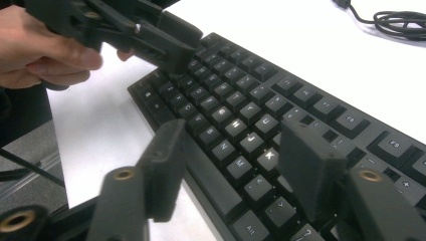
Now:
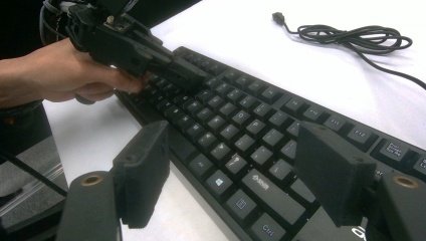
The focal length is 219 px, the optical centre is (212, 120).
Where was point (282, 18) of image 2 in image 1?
[348, 0]
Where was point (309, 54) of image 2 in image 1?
[392, 55]
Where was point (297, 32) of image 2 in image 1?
[373, 21]
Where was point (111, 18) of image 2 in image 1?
out of view
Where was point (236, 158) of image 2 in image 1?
[305, 226]
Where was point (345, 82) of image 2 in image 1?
out of view
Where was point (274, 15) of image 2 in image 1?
out of view
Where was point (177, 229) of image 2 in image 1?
out of view
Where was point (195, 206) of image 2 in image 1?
out of view
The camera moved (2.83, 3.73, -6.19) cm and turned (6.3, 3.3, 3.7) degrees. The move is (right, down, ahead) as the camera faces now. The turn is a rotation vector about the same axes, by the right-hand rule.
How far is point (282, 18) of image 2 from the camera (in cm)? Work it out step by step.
Match in image 1: (348, 0)
Lens distortion: small
Corrected for the turn = (348, 0) rotated by (-6.3, -3.3, -3.7) degrees = (318, 25)
Disparity in x = 318 − 282 = 36 px
Pixels from centre = 318 − 212 = 106 px
Depth = (focal length × move right − pixels from centre × move ahead) ÷ disparity = (219 × 2.83 − 106 × (-6.19)) ÷ 36 = (619.77 − (-656.14)) ÷ 36 = 1275.91 ÷ 36 = 35.4 cm
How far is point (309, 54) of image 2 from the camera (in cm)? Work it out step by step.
Match in image 1: (392, 55)
Lens distortion: small
Corrected for the turn = (392, 55) rotated by (-6.3, -3.3, -3.7) degrees = (364, 72)
Disparity in x = 364 − 309 = 55 px
Pixels from centre = 364 − 212 = 152 px
Depth = (focal length × move right − pixels from centre × move ahead) ÷ disparity = (219 × 2.83 − 152 × (-6.19)) ÷ 55 = (619.77 − (-940.88)) ÷ 55 = 1560.65 ÷ 55 = 28.4 cm
